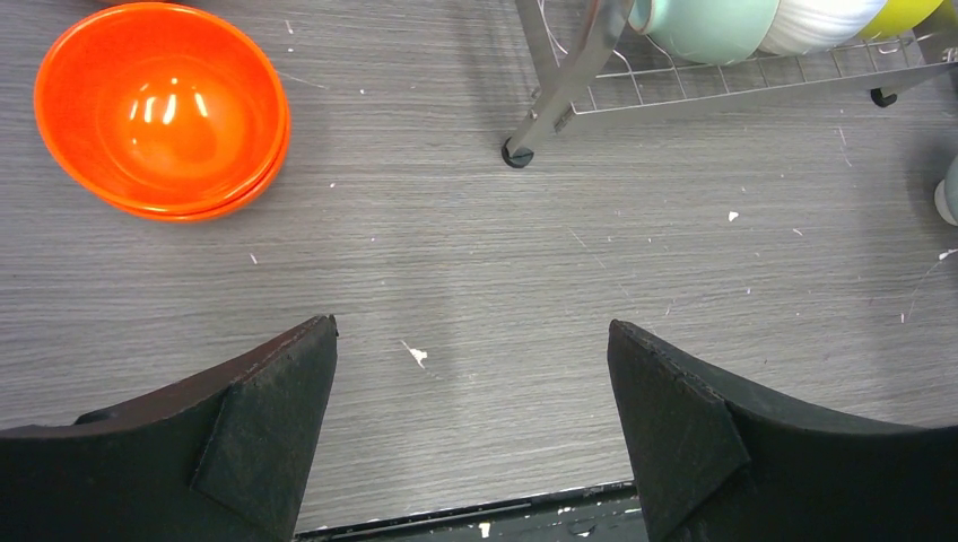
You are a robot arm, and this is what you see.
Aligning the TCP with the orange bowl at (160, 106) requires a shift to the left.
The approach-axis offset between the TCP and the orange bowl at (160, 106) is 159 mm.
